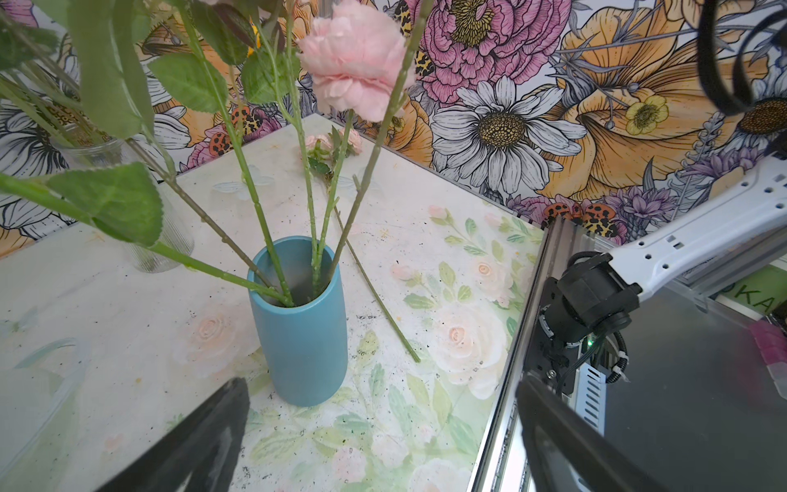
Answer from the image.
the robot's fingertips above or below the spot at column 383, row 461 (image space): above
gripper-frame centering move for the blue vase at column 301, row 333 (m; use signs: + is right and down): [-0.07, 0.08]
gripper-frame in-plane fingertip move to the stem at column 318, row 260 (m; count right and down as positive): [-0.06, 0.04]
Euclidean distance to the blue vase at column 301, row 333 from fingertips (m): 0.14
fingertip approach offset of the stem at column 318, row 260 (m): 0.14
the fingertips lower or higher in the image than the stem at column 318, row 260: lower
